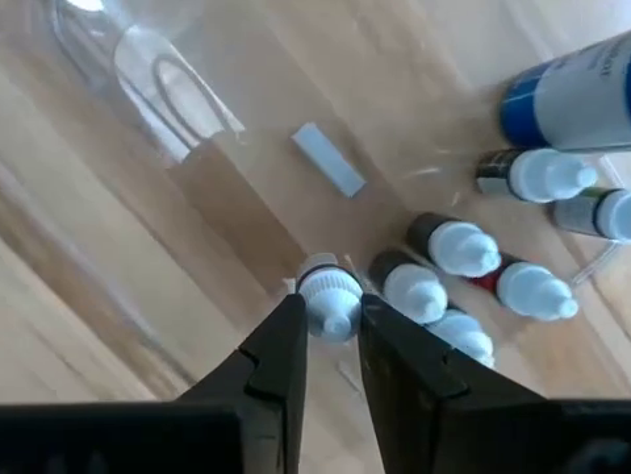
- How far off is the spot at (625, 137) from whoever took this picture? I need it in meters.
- 0.124 m.
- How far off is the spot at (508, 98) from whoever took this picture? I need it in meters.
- 0.170 m.
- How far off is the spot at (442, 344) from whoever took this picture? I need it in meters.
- 0.078 m.
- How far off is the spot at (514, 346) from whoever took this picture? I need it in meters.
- 0.195 m.
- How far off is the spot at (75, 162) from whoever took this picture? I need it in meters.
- 0.156 m.
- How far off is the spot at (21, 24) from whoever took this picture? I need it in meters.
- 0.146 m.
